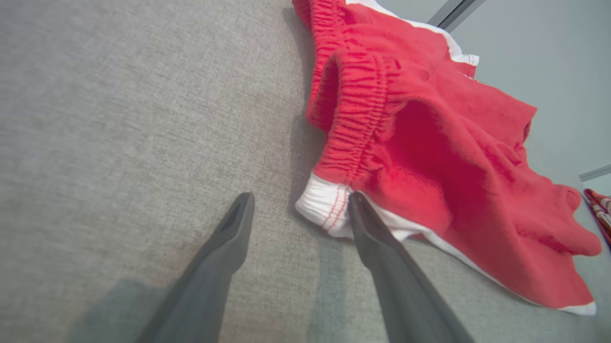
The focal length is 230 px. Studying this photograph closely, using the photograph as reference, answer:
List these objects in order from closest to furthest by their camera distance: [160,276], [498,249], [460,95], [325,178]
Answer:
1. [160,276]
2. [325,178]
3. [498,249]
4. [460,95]

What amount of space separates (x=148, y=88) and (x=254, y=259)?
0.082 meters

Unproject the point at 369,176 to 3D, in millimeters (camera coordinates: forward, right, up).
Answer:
(102, 28, -4)

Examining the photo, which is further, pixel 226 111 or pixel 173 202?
pixel 226 111

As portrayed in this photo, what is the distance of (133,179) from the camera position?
0.082 meters

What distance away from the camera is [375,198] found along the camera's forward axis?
10.4 cm

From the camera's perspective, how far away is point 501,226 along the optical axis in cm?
11.0

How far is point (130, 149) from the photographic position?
3.33 inches

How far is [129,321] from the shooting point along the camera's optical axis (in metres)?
0.068

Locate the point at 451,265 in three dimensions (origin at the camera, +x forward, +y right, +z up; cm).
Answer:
(13.4, 8.5, -5.7)

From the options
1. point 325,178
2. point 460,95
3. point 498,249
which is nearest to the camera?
point 325,178

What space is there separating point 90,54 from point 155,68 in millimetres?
24

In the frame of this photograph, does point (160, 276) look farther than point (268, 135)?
No

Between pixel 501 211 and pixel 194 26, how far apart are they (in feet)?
0.580

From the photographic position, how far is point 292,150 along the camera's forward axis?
114mm

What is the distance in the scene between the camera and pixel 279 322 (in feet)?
0.283

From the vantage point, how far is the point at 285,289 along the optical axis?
9.1 cm

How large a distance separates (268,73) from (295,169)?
5.8 cm

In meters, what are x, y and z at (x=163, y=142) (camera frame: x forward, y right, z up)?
(0.090, -0.054, 0.010)

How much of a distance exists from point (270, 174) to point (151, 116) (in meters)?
0.052

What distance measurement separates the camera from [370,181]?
0.339ft

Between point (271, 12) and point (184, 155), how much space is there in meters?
0.122

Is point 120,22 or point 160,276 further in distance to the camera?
point 120,22
